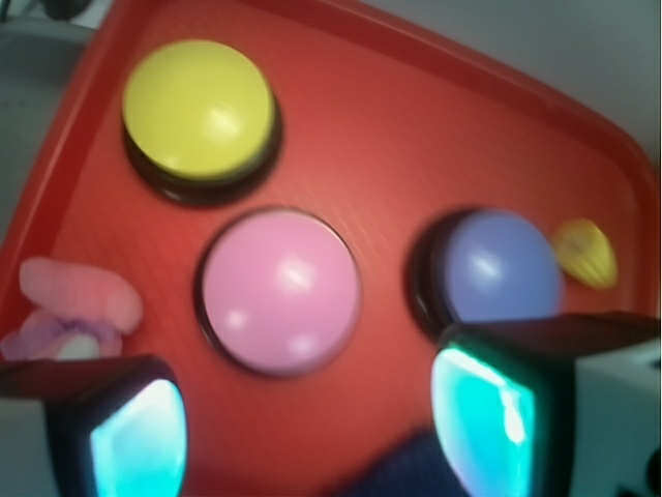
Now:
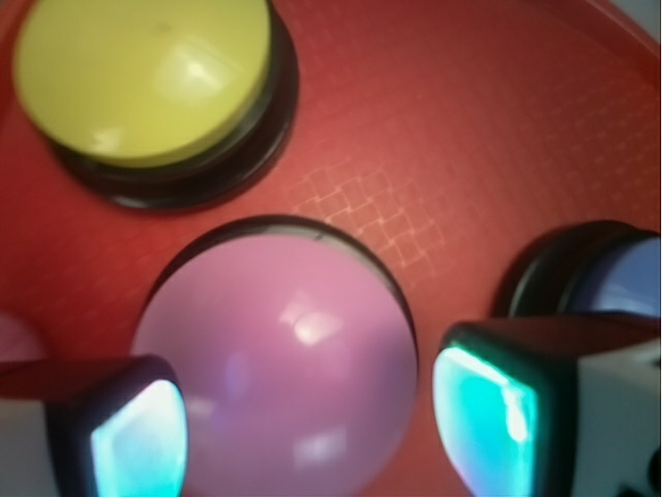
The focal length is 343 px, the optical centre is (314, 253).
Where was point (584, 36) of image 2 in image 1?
[466, 87]
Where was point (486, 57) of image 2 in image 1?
[398, 107]
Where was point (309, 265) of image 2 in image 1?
[296, 229]
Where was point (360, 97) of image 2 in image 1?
[320, 135]
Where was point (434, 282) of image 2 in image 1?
[369, 245]
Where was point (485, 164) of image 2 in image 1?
[397, 173]
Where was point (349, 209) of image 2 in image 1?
[316, 202]
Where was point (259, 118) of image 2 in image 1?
[264, 151]
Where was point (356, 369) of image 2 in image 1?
[323, 282]
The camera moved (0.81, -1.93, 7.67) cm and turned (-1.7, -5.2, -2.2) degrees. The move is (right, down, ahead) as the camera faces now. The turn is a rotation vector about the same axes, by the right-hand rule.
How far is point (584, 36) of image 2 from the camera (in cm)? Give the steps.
In image 1: (466, 87)
Lens distortion: too large to triangulate
Depth ~ 13.2 cm
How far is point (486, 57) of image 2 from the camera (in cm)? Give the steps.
In image 1: (398, 107)
Lens distortion: too large to triangulate
Depth ~ 12.6 cm
